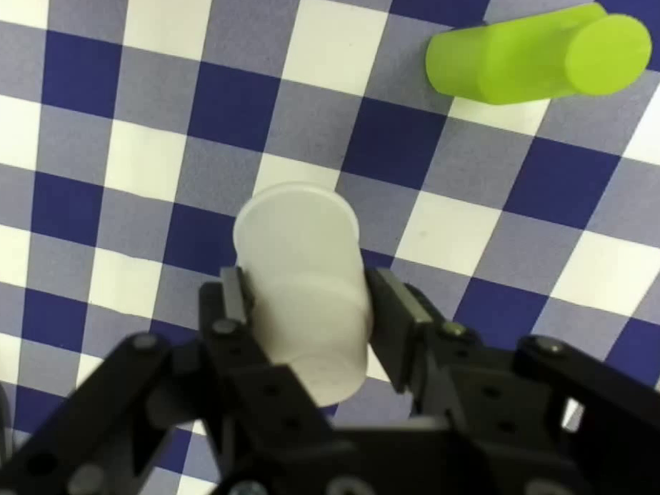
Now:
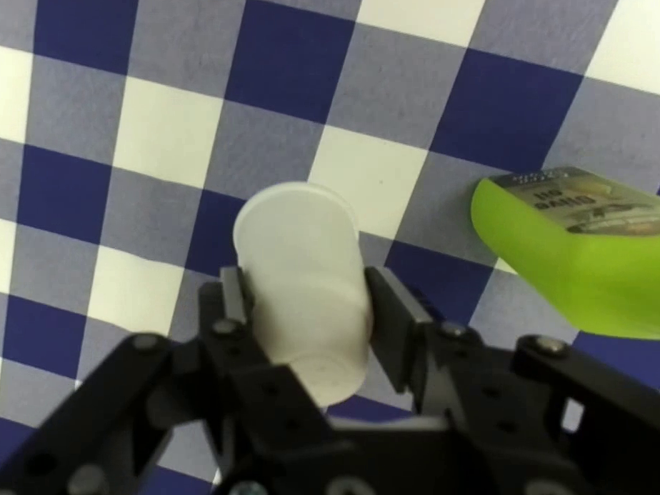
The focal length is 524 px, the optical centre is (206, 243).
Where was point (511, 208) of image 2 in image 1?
[452, 37]
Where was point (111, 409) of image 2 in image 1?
on the gripper
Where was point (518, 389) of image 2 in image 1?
on the gripper
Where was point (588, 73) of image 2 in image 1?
out of view
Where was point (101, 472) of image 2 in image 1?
on the gripper
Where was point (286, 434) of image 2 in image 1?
on the gripper
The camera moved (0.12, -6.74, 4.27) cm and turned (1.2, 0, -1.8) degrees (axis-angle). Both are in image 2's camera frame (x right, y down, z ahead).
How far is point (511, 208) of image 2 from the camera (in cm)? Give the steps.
In image 1: (452, 37)
Lens distortion: small
Without the rotation = (452, 37) rotated by (-1.2, 0, 1.8) degrees = (456, 57)
Shift in y = 57 - 208 = -151 px
Pixels from centre = 57 - 243 = -186 px
Depth = (focal length * move down - pixels from centre * move ahead) / shift = (524 * (-6.74) - (-186) * 4.27) / (-151) = (-3531.76 - (-794.22)) / (-151) = -2737.54 / (-151) = 18.1 cm
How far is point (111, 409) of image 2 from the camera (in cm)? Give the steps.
In image 1: it moves with the camera, so can't triangulate
Estimated depth ~ 9.7 cm
